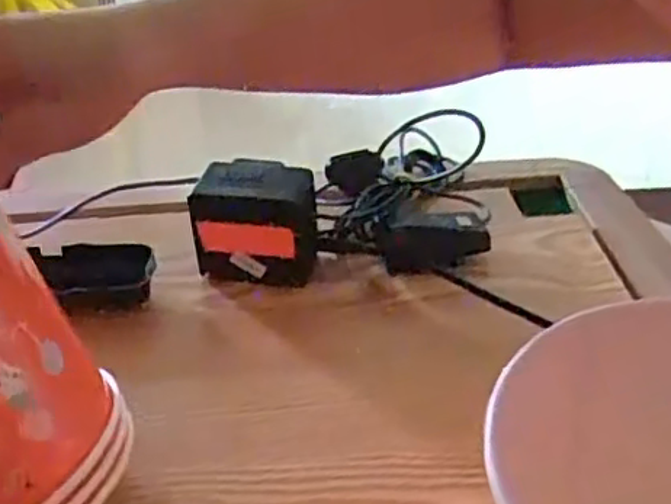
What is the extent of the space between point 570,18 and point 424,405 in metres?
0.219

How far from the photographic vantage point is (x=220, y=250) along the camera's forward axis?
55.0cm

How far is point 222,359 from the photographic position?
0.501m

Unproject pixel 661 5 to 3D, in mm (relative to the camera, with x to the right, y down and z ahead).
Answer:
(133, -101, 343)

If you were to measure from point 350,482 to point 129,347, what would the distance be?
16.5 cm

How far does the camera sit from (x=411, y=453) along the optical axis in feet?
1.442

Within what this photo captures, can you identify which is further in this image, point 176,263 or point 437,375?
point 176,263

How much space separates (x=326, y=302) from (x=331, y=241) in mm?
43

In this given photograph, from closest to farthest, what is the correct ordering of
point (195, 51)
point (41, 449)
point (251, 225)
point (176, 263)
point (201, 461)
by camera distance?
1. point (41, 449)
2. point (195, 51)
3. point (201, 461)
4. point (251, 225)
5. point (176, 263)

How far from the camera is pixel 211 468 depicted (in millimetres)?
433

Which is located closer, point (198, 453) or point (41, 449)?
point (41, 449)

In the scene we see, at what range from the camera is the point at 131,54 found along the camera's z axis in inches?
13.37

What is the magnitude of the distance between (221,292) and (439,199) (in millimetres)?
182

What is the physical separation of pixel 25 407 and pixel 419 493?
20.3 centimetres

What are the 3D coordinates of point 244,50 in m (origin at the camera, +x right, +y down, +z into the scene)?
(-0.042, -0.094, 0.374)

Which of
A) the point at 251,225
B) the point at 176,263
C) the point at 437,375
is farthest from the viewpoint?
the point at 176,263

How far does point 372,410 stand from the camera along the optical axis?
46.5 cm

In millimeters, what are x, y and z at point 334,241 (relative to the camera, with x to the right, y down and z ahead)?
(-1, -7, 559)

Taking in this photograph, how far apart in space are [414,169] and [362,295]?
0.159m

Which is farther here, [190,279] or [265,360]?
[190,279]

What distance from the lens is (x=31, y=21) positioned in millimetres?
306

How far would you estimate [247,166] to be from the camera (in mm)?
548

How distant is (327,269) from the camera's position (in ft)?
1.856
